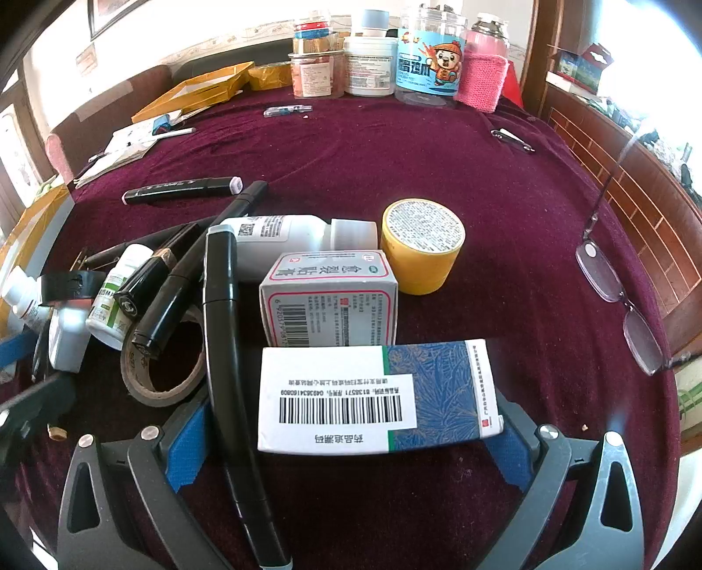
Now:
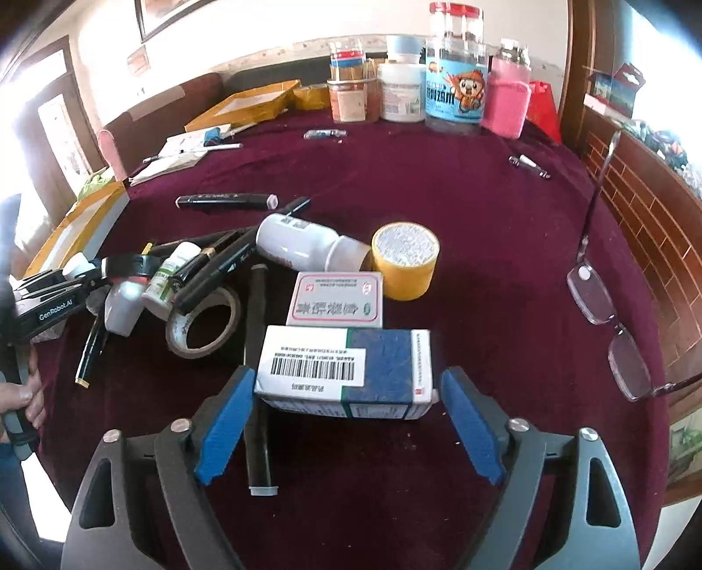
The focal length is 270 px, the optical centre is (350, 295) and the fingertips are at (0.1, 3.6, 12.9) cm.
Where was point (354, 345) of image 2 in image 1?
[396, 370]
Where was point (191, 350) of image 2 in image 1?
[158, 395]
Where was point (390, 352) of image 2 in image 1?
[445, 375]
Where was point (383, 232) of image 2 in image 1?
[393, 211]
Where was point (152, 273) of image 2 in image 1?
[94, 292]
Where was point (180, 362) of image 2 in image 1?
[147, 407]
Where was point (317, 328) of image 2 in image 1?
[336, 348]
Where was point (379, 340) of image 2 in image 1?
[428, 360]
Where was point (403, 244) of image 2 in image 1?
[422, 225]
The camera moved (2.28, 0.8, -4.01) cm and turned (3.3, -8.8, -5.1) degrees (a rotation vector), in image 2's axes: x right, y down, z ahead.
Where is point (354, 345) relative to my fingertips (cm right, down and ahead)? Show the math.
Same point in image 1: (396, 370)
Lens distortion: small
Corrected for the turn = (396, 370) rotated by (-3.3, 8.8, 5.1) degrees = (433, 396)
Disparity in x = 433 - 354 = 79 px
Pixels from centre = 433 - 350 = 83 px
Depth = (focal length * move right - pixels from centre * move ahead) / disparity = (270 * 2.28 - 83 * (-4.01)) / 79 = (615.6 - (-332.83)) / 79 = 948.43 / 79 = 12.0 cm
Right of the camera = (x - centre x) * depth / focal length = (354 - 350) * 12.0 / 270 = 0.2 cm
Down from the camera = (y - centre y) * depth / focal length = (345 - 295) * 12.0 / 270 = 2.2 cm
From the fingertips = (right, down, depth) - fingertips = (0.2, 2.2, 12.0) - (0.1, 3.6, 12.9) = (0.1, -1.4, -0.9) cm
Between the fingers? maybe
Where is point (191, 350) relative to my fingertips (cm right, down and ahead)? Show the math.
Same point in image 1: (158, 395)
Lens distortion: too large to triangulate
Depth ≈ 13.7 cm
Right of the camera ≈ -9.4 cm
Down from the camera ≈ 3.3 cm
From the fingertips = (right, down, depth) - fingertips = (-9.4, 3.3, 13.7) - (0.1, 3.6, 12.9) = (-9.5, -0.3, 0.8) cm
Between the fingers? no
